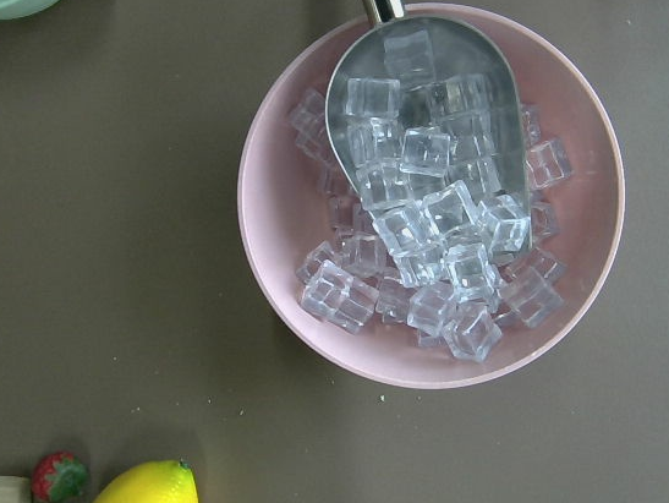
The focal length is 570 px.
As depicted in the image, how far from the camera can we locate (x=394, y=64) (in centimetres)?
29.5

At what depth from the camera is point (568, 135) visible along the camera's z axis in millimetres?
317

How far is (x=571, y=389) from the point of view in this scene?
0.382 meters

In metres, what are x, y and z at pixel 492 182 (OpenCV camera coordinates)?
(0.084, -0.037, 0.298)

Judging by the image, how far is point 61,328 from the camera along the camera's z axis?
0.410m

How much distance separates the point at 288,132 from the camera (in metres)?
0.328

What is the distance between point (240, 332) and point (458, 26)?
24.5 cm

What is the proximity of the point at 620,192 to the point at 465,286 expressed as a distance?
0.092 metres

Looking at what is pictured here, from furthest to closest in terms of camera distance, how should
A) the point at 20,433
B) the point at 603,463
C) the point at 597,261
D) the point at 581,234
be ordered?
the point at 20,433, the point at 603,463, the point at 581,234, the point at 597,261

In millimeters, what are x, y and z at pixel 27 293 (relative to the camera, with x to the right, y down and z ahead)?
(-219, 29, 412)

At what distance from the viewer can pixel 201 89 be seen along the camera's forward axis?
39.9 centimetres

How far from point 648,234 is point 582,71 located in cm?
12.0

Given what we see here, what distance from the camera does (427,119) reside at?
302 mm

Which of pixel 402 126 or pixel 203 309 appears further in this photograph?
pixel 203 309

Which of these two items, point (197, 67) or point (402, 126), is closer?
point (402, 126)

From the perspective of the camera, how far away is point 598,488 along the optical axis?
38.1cm

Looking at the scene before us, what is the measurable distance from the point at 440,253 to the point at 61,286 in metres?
0.274

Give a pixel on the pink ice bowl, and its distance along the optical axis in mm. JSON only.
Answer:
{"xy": [428, 195], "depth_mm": 300}
